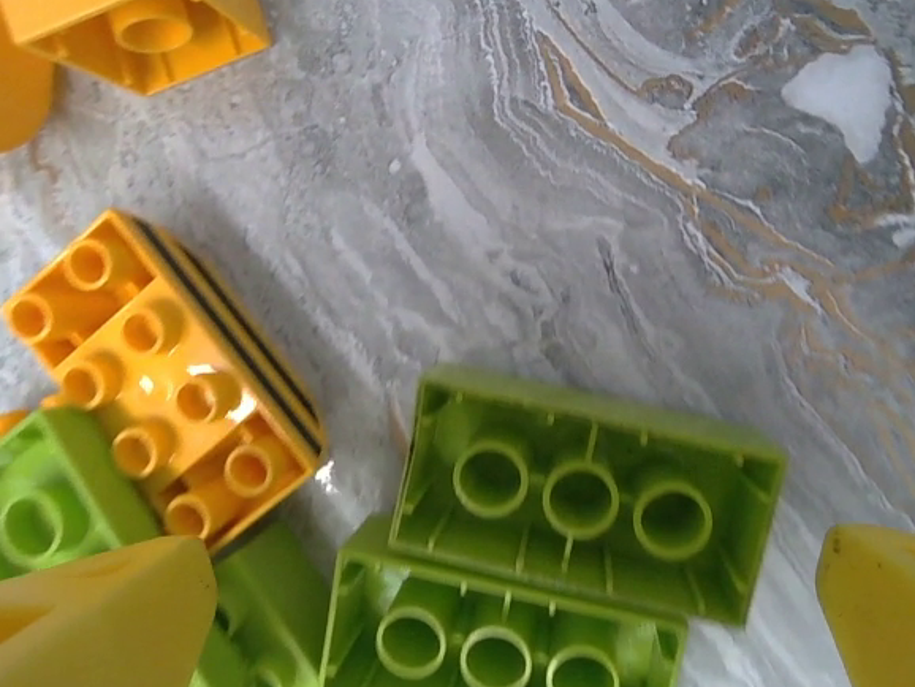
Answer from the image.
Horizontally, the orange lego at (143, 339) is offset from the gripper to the left.
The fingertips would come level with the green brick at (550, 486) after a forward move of 0.016 m.
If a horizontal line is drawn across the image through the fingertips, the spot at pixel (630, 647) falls below it.
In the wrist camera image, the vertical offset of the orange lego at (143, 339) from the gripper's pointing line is 0.020 m up.
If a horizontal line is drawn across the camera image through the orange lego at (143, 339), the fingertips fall below it.
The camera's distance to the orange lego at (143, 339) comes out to 0.116 m.
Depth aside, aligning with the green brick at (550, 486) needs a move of 0.006 m to the right and 0.000 m up.
